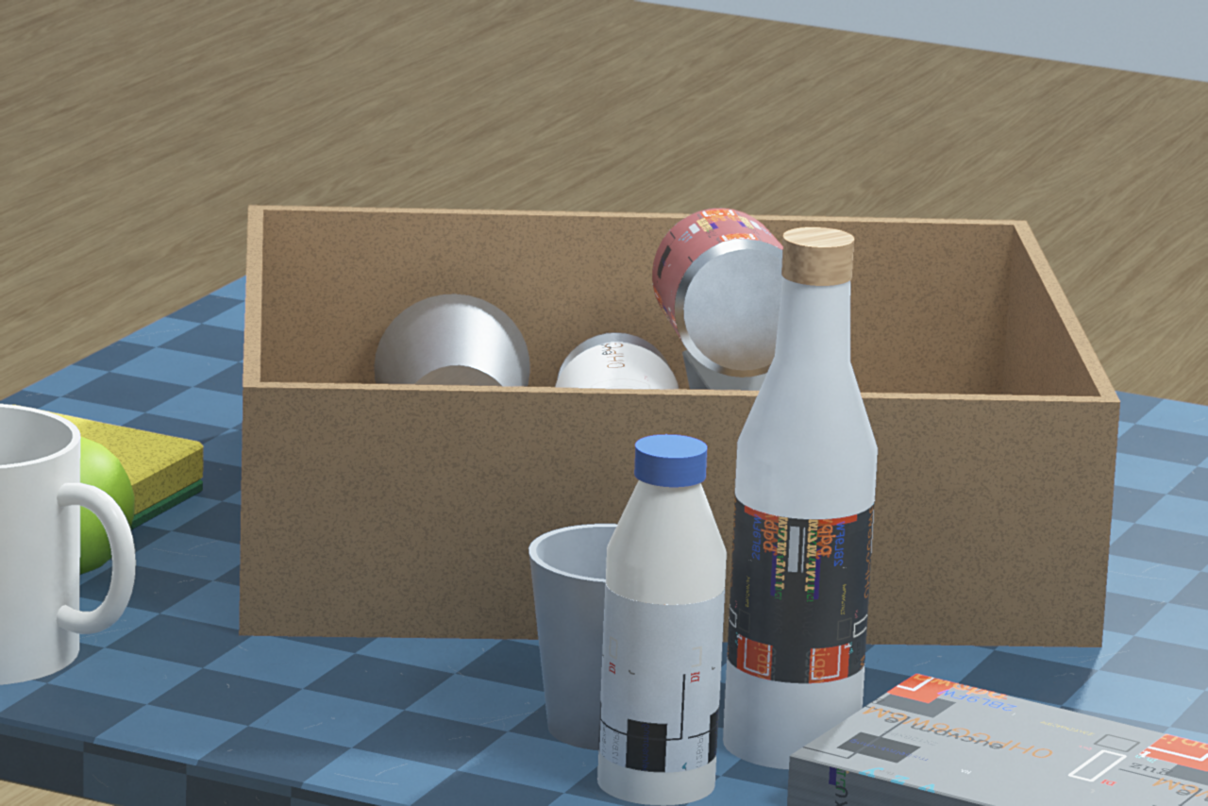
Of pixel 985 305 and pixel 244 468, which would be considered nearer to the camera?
pixel 244 468

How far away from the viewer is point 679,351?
249.9 centimetres

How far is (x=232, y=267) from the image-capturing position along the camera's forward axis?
5752mm

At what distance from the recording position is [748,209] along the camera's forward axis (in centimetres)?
607.8

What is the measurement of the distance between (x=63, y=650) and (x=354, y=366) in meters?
0.363

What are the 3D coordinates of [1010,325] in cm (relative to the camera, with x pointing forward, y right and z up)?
(249.5, 20.9, 4.0)

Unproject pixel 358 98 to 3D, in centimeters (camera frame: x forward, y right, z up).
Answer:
(653.1, -33.2, 41.1)

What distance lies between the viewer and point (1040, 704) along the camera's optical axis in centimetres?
211.0

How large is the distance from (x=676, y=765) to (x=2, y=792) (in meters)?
2.243

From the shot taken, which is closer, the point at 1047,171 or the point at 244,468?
the point at 244,468

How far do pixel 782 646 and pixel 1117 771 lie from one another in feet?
0.503

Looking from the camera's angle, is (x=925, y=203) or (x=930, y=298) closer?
(x=930, y=298)

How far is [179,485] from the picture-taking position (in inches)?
93.93

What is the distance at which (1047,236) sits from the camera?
6015mm

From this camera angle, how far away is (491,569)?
7.280 ft

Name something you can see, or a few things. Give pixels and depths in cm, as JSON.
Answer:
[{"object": "can", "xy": [722, 290], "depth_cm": 227.9}, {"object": "bottle", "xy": [662, 632], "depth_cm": 202.6}]

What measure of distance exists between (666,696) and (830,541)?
3.92 inches

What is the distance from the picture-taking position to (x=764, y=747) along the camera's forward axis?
6.868 feet
